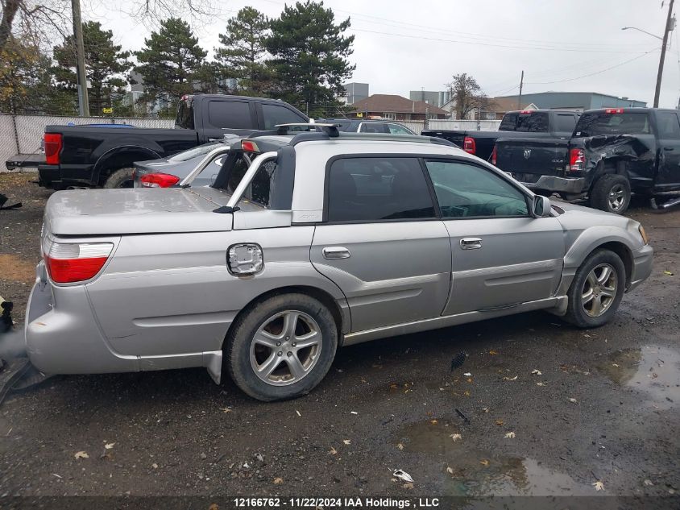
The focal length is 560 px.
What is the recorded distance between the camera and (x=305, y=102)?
3431cm

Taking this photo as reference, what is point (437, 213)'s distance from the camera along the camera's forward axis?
13.5 ft

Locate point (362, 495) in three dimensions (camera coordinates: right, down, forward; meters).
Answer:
(0.11, 1.20, 2.78)

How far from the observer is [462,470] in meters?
3.01

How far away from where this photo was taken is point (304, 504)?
8.92ft

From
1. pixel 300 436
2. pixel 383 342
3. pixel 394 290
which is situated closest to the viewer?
pixel 300 436

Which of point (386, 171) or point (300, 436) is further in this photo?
point (386, 171)

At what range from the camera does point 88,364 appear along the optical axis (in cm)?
313

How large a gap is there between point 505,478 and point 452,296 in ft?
4.81

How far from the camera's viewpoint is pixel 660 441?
131 inches

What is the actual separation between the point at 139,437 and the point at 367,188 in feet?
7.04

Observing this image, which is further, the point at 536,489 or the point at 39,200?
the point at 39,200

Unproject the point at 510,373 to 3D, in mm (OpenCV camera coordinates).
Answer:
(1284, 892, 4198)

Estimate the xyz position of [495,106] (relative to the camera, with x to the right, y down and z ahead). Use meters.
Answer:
(18.08, -17.28, 64.99)

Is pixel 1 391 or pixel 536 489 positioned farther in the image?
pixel 1 391

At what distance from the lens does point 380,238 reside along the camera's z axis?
378 cm

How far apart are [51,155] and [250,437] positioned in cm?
705

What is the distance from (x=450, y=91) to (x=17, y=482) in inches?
2383

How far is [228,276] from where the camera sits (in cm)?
328

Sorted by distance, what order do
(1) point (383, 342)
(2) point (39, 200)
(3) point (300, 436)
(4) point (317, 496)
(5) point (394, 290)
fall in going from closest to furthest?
(4) point (317, 496) → (3) point (300, 436) → (5) point (394, 290) → (1) point (383, 342) → (2) point (39, 200)

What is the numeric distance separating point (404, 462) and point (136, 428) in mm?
1585

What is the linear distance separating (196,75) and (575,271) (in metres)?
33.4

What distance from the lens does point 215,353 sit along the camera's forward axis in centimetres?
336
